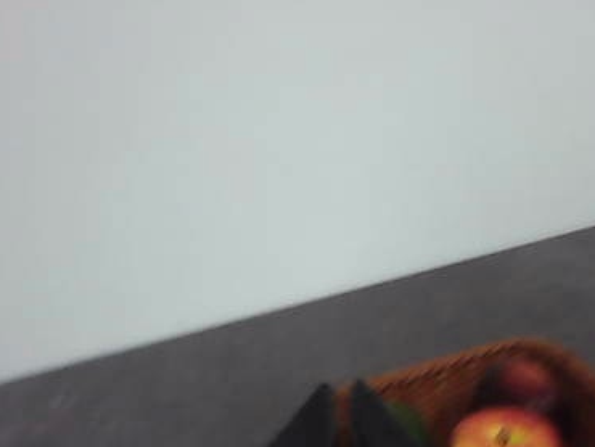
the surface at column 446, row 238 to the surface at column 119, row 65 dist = 39.1 centimetres.
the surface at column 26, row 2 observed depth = 66.0 centimetres.
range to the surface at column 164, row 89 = 70.2 centimetres.
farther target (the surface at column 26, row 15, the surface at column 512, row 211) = The surface at column 512, row 211.
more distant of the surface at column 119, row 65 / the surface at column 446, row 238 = The surface at column 446, row 238.
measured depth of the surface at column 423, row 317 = 71.7 centimetres.
